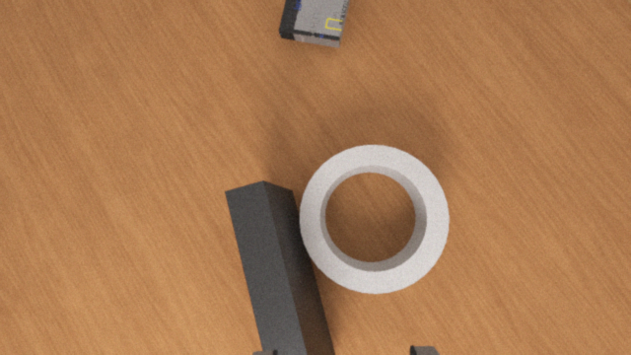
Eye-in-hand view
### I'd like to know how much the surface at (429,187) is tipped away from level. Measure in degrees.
0

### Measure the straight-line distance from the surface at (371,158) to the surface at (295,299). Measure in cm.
11.3

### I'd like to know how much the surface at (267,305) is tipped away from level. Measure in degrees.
0

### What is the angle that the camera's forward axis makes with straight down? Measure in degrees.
8

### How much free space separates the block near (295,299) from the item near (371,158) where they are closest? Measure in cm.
0.5

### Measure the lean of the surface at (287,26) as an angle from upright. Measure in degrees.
89

